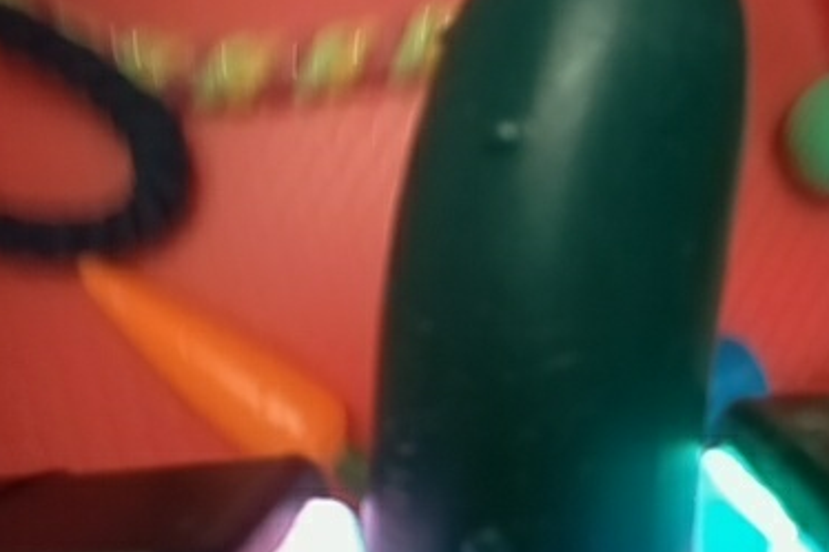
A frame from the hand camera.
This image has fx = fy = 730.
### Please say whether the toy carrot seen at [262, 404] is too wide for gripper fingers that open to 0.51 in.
yep

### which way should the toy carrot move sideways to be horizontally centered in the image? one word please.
right

